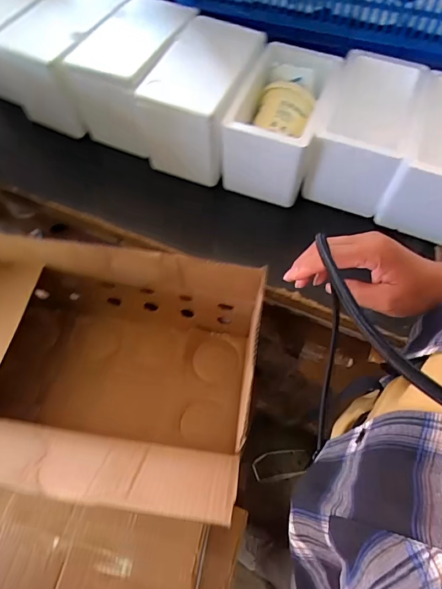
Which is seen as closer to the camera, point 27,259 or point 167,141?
point 27,259

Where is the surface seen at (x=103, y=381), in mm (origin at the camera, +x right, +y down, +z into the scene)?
(-229, 168, 783)

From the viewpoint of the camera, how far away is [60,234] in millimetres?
855

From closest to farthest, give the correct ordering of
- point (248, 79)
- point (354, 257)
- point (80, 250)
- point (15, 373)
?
point (354, 257)
point (80, 250)
point (248, 79)
point (15, 373)

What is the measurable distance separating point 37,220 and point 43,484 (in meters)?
0.553

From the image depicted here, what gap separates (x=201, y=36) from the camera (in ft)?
2.274

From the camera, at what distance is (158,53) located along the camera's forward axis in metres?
0.654

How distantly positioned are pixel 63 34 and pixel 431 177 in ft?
2.532

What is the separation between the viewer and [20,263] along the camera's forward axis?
0.655m

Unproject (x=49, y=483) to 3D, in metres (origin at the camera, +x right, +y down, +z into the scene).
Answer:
(-0.197, 0.216, 0.467)

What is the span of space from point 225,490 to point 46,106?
77.8 cm

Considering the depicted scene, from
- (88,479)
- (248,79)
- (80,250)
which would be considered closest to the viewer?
(88,479)

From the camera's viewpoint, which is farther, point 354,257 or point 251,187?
point 251,187

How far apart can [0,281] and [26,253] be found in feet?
0.302

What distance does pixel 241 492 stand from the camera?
124.3 centimetres

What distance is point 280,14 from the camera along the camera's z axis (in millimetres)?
719

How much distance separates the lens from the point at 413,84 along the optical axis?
27.00 inches

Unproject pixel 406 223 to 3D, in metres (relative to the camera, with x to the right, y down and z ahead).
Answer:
(0.325, -0.124, 0.678)

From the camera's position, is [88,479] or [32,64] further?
[32,64]

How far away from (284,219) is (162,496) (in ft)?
1.657

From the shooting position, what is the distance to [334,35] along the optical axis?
0.695 m

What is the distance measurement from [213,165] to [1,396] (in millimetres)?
575

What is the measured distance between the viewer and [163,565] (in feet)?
2.078
